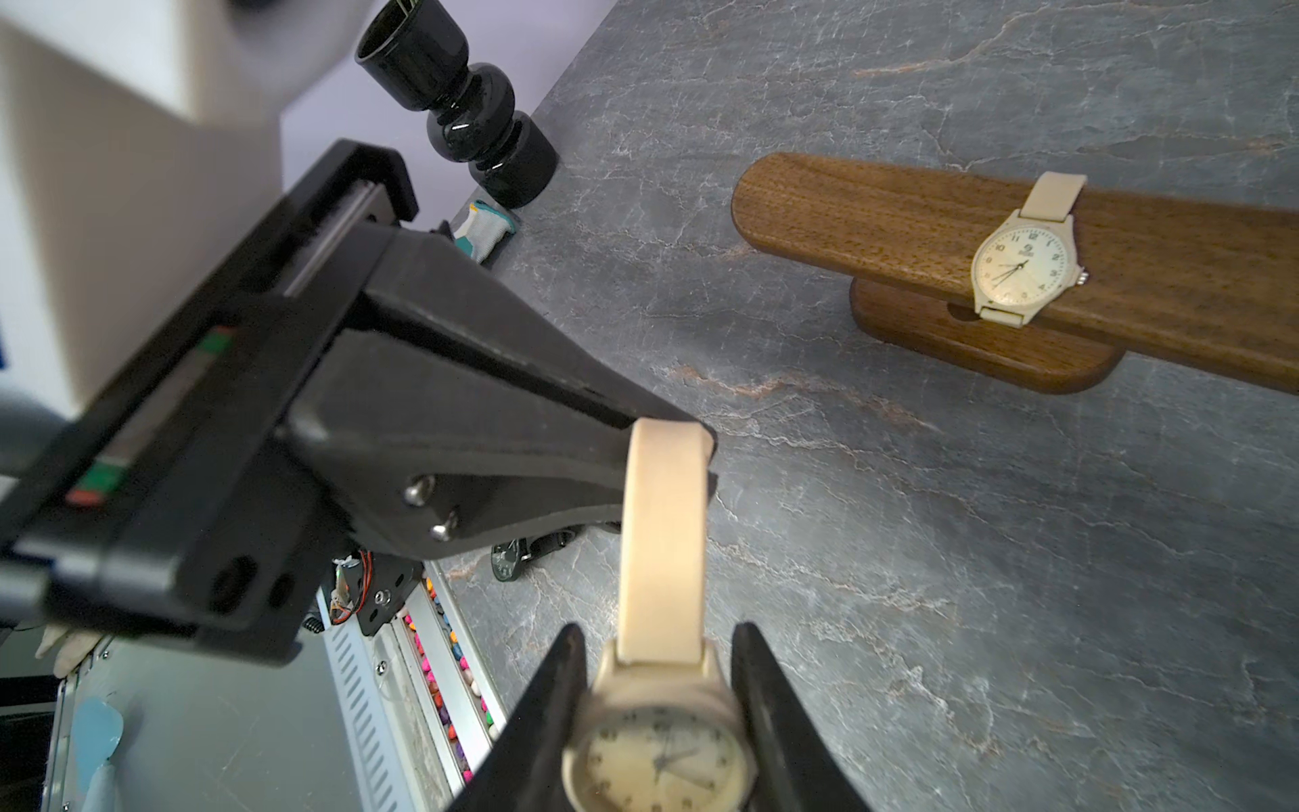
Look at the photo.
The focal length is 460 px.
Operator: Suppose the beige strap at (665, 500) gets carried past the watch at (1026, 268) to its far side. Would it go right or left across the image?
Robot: right
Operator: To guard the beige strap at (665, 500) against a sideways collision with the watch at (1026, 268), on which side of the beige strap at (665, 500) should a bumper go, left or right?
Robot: right
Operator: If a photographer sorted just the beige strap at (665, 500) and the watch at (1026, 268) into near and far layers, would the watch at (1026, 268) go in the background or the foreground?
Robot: the background
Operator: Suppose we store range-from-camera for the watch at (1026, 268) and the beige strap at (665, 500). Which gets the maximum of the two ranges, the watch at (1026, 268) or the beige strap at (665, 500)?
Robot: the watch
